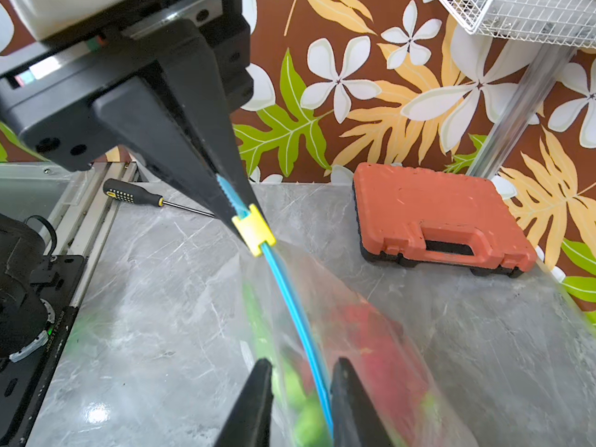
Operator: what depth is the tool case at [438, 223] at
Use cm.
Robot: Roughly 49 centimeters.
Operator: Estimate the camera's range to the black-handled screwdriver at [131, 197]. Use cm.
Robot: Estimated at 50 centimeters.
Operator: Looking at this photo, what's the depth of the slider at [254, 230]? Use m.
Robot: Looks like 0.12 meters.
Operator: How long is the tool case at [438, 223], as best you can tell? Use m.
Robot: close to 0.27 meters
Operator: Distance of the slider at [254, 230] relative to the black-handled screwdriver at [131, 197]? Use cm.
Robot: About 46 centimeters apart.
